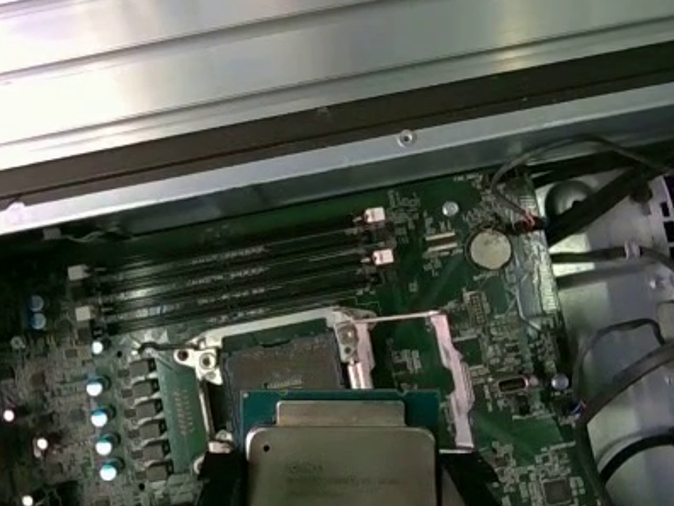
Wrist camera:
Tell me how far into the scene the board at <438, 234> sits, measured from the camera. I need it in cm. 34.4
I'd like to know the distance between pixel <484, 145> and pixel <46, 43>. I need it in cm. 27.6
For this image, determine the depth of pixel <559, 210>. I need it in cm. 36.2
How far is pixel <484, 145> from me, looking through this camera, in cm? 20.4
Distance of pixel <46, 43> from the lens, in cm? 36.4
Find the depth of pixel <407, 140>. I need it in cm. 19.5
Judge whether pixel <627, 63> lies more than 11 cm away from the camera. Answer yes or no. yes
